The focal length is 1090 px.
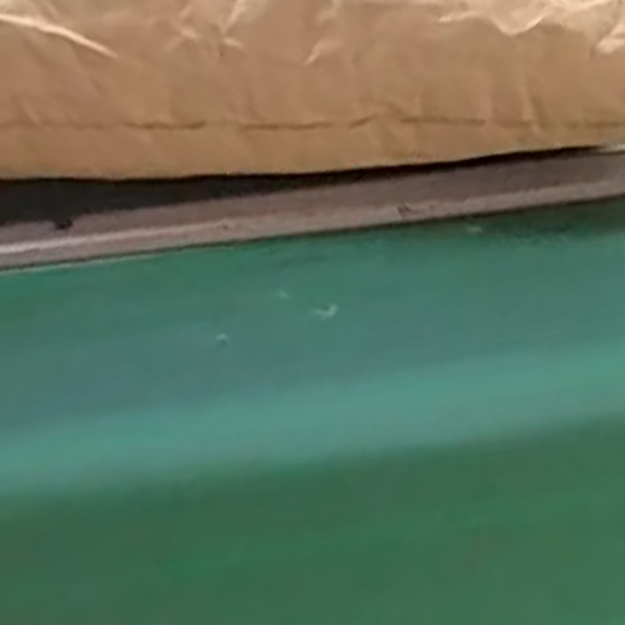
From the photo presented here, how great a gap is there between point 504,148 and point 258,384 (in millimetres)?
273

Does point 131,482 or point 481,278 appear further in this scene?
point 481,278

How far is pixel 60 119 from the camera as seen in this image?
0.792 metres

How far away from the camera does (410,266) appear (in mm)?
768

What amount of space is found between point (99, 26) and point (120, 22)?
0.015 m

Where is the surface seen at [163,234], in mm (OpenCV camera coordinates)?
(-107, -56, 811)

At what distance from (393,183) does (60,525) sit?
0.376m

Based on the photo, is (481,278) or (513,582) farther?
(481,278)

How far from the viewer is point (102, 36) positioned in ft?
2.469

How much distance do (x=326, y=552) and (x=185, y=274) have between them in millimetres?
276

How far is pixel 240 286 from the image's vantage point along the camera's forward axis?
2.480 ft

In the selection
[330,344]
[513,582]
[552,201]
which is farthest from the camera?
[552,201]

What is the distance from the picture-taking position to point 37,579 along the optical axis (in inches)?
22.50

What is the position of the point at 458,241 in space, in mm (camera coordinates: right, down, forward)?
(107, -51, 789)

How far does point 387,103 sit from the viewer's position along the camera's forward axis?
30.60 inches

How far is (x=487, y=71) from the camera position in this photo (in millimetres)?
763

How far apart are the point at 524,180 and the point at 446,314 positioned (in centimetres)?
17.1

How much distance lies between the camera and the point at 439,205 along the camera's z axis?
0.819 m

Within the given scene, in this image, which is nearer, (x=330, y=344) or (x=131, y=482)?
(x=131, y=482)

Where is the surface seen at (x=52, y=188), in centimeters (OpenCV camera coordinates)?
(-19.2, -9.2, 83.6)

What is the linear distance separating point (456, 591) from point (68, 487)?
0.229 meters

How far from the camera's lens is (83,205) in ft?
2.716

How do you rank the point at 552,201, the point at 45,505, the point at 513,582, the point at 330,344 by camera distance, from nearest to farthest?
the point at 513,582 < the point at 45,505 < the point at 330,344 < the point at 552,201
